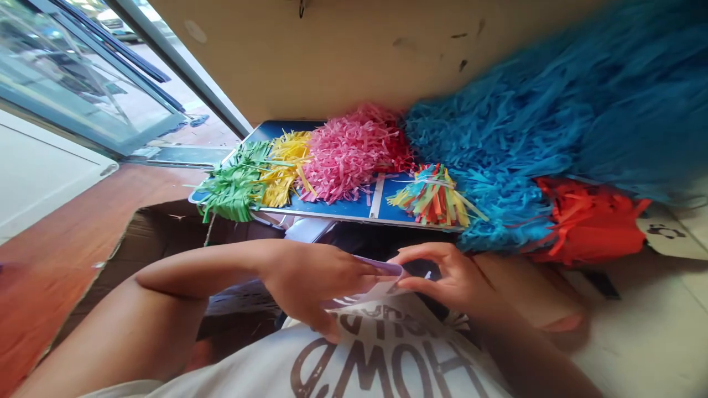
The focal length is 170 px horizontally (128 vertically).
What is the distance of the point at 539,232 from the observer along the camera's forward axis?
382 mm

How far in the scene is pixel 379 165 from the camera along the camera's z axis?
1.797ft

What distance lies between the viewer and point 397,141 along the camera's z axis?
1.839 feet

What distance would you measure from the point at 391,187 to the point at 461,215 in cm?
20.2

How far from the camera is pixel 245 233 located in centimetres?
71.2

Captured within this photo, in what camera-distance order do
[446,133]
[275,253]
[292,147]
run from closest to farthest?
1. [275,253]
2. [446,133]
3. [292,147]

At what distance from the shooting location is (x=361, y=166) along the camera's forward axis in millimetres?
515

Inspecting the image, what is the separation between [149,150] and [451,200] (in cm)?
233.4

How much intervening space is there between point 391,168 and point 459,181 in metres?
0.197

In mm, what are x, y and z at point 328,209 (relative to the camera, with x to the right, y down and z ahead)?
(-84, 39, 482)

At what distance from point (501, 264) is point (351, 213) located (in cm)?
53.7

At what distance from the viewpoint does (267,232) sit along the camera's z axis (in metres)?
0.863

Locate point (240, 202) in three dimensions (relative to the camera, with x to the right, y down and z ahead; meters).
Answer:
(-0.345, 0.015, 0.509)

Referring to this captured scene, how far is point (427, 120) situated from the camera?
1.840 ft

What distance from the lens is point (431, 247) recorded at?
19.2cm

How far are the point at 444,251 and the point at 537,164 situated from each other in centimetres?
43.5

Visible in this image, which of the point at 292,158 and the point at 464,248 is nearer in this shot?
the point at 464,248

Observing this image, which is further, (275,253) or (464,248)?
(464,248)

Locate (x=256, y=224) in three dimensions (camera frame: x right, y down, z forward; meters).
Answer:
(-0.470, 0.154, 0.802)

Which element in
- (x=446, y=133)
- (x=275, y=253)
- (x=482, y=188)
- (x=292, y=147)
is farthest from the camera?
(x=292, y=147)

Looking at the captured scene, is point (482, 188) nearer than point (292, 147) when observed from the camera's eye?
Yes

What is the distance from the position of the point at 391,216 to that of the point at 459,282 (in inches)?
10.76

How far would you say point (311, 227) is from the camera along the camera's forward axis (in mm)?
956
